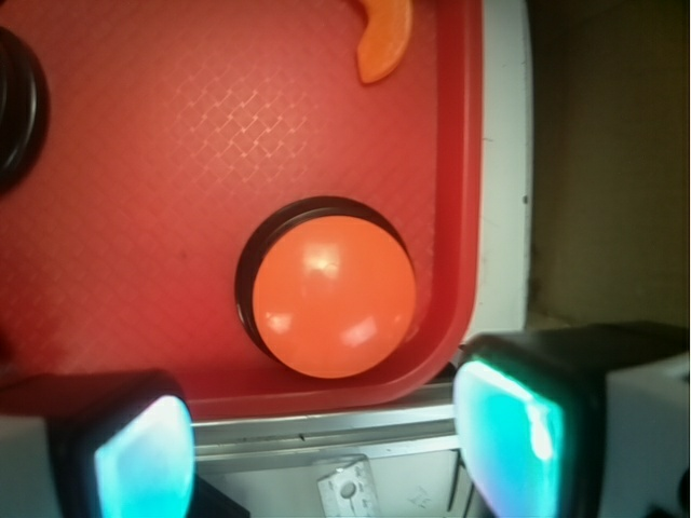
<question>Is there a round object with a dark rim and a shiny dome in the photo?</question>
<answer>Yes, there is a shiny domed object with a dark rim.</answer>
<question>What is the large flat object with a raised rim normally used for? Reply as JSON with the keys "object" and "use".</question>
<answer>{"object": "tray", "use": "carrying or holding items"}</answer>
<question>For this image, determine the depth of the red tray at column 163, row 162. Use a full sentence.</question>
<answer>Measured from the camera, the red tray at column 163, row 162 is 15.7 centimetres away.</answer>
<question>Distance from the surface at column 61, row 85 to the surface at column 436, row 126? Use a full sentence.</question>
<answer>The Euclidean distance from the surface at column 436, row 126 to the surface at column 61, row 85 measures 17.4 centimetres.</answer>
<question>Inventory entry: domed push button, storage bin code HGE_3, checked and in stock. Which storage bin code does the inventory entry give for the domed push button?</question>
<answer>Bin code HGE_3</answer>
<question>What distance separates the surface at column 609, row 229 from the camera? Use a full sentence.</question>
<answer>From the viewpoint of this photo, the surface at column 609, row 229 is 16.6 centimetres away.</answer>
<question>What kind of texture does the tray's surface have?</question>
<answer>It has a raised, woven-looking crisscross texture.</answer>
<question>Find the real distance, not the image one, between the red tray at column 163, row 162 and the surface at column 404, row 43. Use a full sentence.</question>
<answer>Between the red tray at column 163, row 162 and the surface at column 404, row 43, the distance is 11.8 centimetres.</answer>
